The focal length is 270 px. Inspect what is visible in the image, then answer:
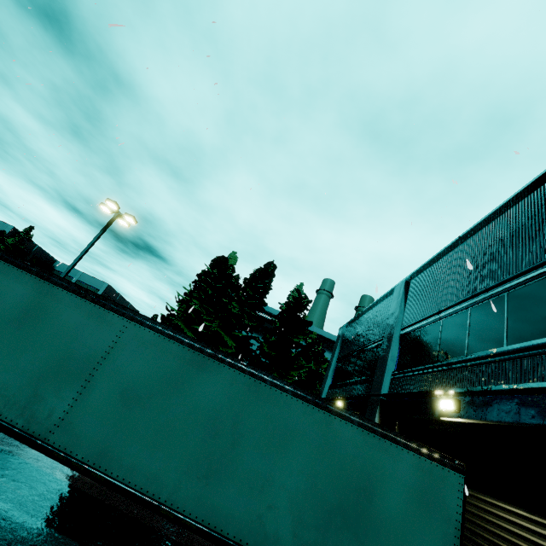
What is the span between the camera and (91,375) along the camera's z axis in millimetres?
4969

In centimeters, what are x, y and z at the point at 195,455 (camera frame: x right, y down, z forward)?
(-130, 309, 461)

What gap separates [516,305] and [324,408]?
487 cm

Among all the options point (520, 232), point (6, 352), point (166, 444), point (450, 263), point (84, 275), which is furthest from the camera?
point (84, 275)

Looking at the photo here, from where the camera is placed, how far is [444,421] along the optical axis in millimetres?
6512

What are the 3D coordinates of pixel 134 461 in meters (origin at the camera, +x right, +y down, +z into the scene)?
(-2.29, 3.10, 4.50)

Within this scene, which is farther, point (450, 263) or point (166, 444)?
point (450, 263)

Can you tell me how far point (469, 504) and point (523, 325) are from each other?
3.73 metres

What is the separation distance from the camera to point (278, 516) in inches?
173

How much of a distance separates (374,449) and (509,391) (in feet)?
8.97

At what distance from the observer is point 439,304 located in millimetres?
8797

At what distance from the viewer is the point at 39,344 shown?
5.10 meters

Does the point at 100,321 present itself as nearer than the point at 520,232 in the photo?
Yes

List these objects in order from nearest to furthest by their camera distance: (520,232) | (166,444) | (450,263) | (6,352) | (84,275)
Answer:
(166,444)
(6,352)
(520,232)
(450,263)
(84,275)

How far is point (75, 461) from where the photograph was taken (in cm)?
441

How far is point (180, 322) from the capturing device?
2255 cm

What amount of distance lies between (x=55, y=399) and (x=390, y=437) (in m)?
6.01

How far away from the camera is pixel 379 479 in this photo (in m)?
4.75

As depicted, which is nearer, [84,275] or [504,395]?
[504,395]

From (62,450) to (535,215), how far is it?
10.7 m

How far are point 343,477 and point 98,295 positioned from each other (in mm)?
5780

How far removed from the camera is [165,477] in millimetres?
4449

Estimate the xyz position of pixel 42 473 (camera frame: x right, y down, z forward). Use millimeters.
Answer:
(-5171, 4483, 6117)
